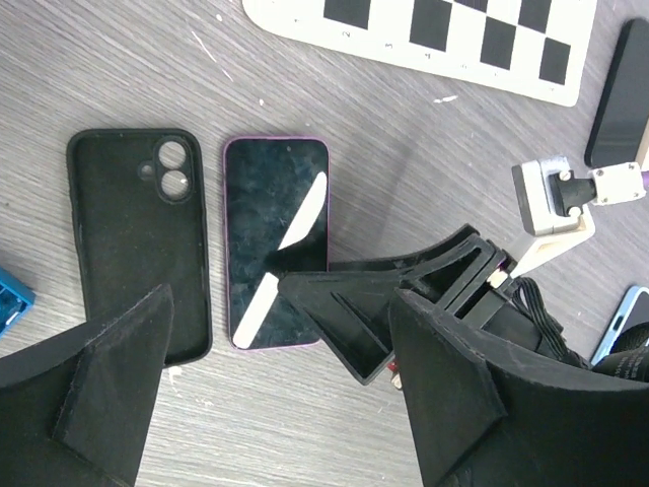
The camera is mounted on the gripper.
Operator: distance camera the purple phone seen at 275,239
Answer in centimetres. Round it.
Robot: 30 cm
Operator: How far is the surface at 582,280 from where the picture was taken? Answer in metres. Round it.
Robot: 0.50 m
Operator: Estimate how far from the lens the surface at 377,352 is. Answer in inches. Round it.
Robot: 10 in
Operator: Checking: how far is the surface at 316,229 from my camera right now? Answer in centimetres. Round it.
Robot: 32 cm
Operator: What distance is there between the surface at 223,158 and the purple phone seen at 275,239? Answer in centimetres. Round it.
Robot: 7 cm
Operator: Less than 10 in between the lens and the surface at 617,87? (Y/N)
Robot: N
